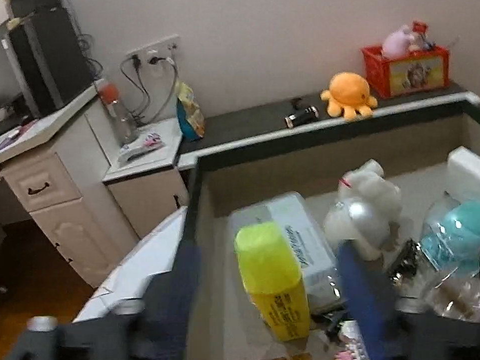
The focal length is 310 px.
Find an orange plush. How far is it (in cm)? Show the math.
Pixel: (349, 96)
Endpoints: (327, 108), (369, 87)
Size in the image = √((369 - 327)² + (108 - 87)²) = 47 px
Real size ≈ 16.6 cm
Depth = focal length · real size / size in the image = 310 · 16.6 / 47 = 109.5 cm
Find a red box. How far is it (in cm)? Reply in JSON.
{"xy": [416, 71], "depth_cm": 105.8}
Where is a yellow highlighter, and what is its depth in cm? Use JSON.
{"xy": [266, 261], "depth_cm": 12.4}
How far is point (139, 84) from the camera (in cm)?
121.1
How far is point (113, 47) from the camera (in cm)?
112.8
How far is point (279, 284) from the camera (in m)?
0.128
